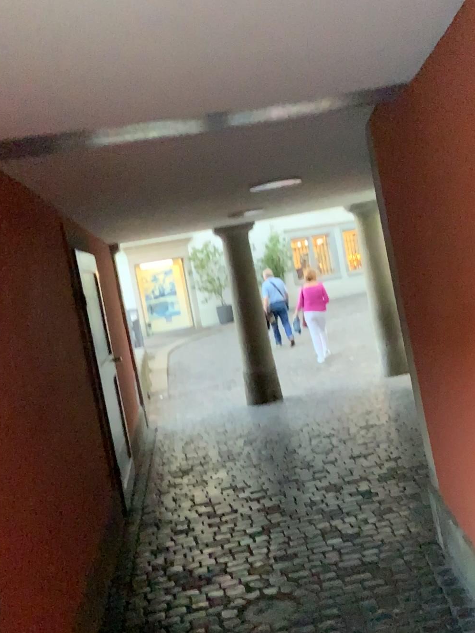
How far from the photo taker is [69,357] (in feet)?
14.1

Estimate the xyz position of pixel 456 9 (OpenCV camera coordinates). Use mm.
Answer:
(508, -714, 1749)

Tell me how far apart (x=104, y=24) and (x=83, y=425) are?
3112 mm

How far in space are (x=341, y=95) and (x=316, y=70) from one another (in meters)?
0.48

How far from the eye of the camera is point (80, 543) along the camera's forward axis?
365 cm

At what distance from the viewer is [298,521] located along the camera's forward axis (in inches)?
169

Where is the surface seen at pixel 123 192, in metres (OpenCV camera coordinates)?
(-0.69, -0.75, 4.62)

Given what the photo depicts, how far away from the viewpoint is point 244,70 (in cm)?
208

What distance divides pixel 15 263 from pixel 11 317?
331 millimetres

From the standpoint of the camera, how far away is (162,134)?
3098mm

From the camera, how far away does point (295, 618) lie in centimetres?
311

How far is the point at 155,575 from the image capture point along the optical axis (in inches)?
151

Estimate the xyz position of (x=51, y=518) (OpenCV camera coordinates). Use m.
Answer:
(-0.74, 0.80, 3.09)

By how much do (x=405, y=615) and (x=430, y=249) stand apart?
1.45m

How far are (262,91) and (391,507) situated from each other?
2.66 meters

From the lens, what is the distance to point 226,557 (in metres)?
3.92

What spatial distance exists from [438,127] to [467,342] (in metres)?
0.67

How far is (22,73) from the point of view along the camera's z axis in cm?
177
